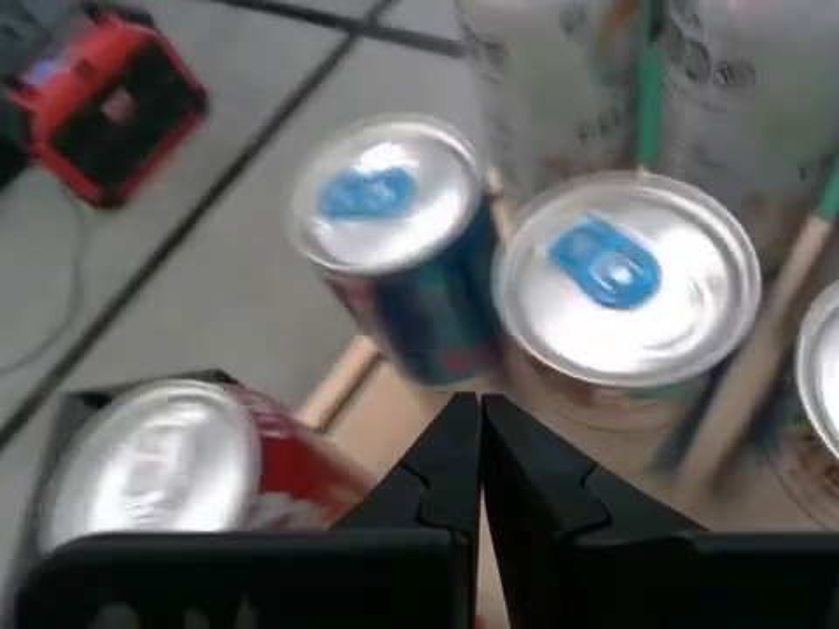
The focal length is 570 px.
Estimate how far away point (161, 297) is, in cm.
156.5
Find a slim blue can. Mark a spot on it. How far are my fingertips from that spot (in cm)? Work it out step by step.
Where the fingertips would meet: at (477, 420), depth ≈ 11.0 cm
Slim blue can: at (394, 229), depth ≈ 13.8 cm
Ahead = object depth - fingertip depth = 13.8 - 11.0 = 2.8 cm
Right of the fingertips ≈ -1.7 cm
Down from the fingertips ≈ -4.1 cm
Total distance = sqrt(ahead^2 + right^2 + down^2) = sqrt(2.8^2 + (-1.7)^2 + (-4.1)^2) = 5.2 cm
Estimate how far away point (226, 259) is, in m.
1.569
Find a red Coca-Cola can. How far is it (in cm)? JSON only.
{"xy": [193, 460], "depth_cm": 13.4}
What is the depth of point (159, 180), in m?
1.804
